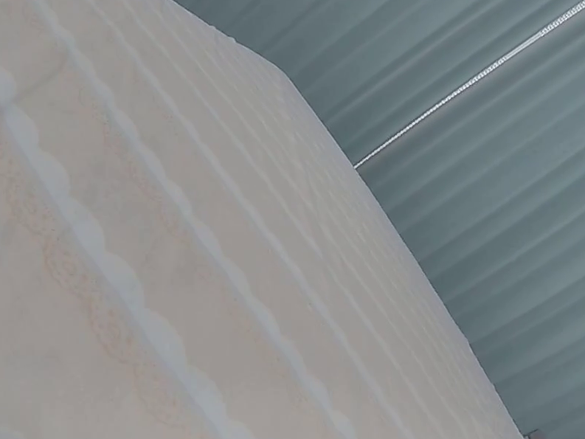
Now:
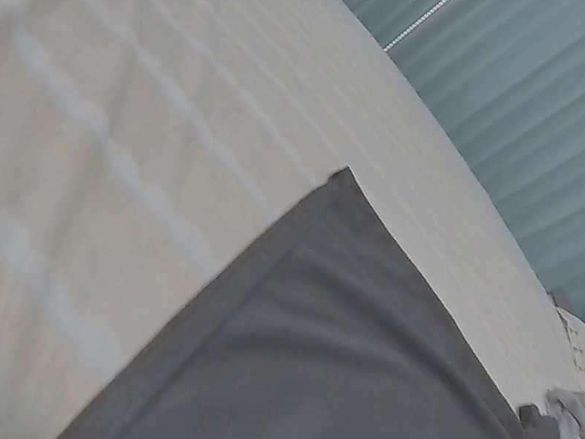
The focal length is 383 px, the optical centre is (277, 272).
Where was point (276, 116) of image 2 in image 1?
[57, 426]
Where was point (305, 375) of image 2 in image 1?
out of view
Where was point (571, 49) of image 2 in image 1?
[562, 170]
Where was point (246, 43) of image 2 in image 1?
[64, 171]
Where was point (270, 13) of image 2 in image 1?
[181, 108]
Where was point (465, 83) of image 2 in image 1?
[444, 207]
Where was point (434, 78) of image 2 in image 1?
[411, 200]
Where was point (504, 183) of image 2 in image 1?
[483, 318]
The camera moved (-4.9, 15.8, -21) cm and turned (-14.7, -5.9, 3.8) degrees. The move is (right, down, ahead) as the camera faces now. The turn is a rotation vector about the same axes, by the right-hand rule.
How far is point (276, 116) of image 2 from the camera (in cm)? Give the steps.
In image 1: (57, 426)
Lens distortion: too large to triangulate
Estimated depth ≈ 32.2 cm
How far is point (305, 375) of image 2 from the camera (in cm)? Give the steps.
In image 1: out of view, so can't triangulate
Estimated depth ≈ 20.2 cm
